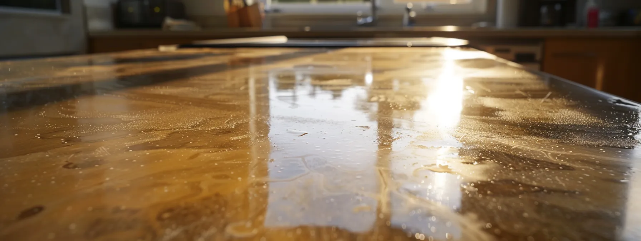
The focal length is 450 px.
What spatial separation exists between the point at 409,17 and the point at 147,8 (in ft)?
5.87

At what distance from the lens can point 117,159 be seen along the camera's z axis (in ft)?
0.67

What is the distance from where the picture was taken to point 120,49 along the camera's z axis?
115 inches

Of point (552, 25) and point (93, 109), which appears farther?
point (552, 25)

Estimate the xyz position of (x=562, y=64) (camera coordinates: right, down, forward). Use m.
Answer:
(1.36, -0.32, 2.52)

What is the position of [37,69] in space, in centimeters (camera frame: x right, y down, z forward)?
(-43, -8, 68)

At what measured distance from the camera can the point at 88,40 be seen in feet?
9.68

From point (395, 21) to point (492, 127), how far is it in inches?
122

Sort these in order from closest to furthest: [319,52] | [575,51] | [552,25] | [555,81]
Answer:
[555,81], [319,52], [575,51], [552,25]

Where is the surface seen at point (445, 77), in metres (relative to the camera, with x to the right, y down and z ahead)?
(0.16, -0.05, 0.56)

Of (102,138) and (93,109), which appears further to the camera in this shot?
(93,109)

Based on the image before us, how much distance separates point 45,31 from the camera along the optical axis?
8.45 ft

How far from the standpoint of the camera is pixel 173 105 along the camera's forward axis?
1.20 feet

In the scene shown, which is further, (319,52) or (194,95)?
(319,52)

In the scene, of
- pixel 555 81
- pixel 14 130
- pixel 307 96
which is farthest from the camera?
pixel 555 81

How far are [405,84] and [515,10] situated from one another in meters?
2.90

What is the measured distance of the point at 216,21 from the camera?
338cm

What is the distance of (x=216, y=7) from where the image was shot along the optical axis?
3.35m

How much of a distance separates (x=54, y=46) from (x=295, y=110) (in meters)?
2.84

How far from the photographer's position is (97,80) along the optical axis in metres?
0.53

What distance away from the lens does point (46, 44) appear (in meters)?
2.60

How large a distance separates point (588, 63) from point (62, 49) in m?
3.10

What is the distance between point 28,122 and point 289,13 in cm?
318
